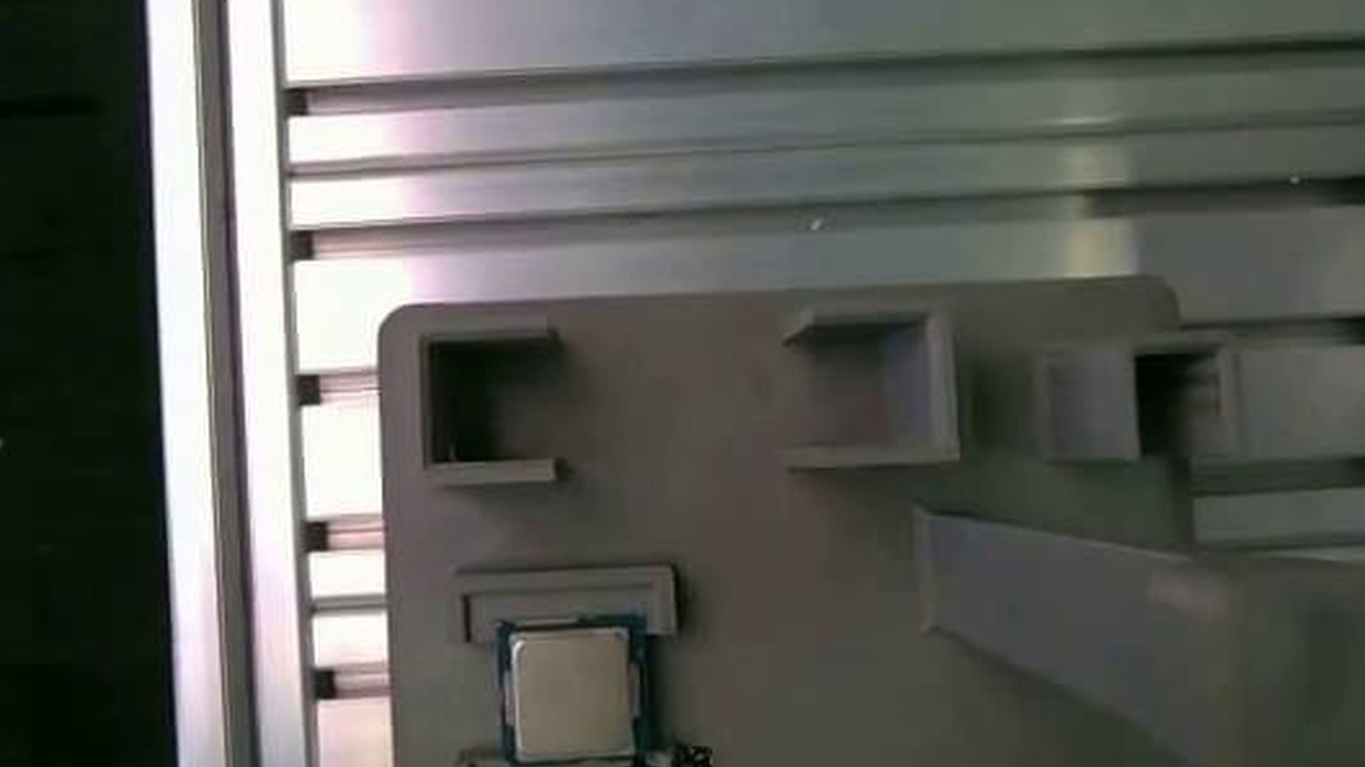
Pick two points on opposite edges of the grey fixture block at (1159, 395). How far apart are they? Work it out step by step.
Actual size ≈ 4.9 cm
Edges: (1036, 402), (1240, 391)
Apparent size = √((1240 - 1036)² + (402 - 391)²) = 204 px
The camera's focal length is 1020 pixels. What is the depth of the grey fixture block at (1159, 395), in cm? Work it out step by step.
Distance from the camera = focal length · actual size / apparent size = 1020 · 4.9 / 204 = 24.5 cm
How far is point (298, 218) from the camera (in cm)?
28.1
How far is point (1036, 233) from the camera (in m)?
0.28
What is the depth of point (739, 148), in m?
0.28
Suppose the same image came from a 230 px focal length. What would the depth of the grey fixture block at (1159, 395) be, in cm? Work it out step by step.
Distance from the camera = focal length · actual size / apparent size = 230 · 4.9 / 204 = 5.5 cm
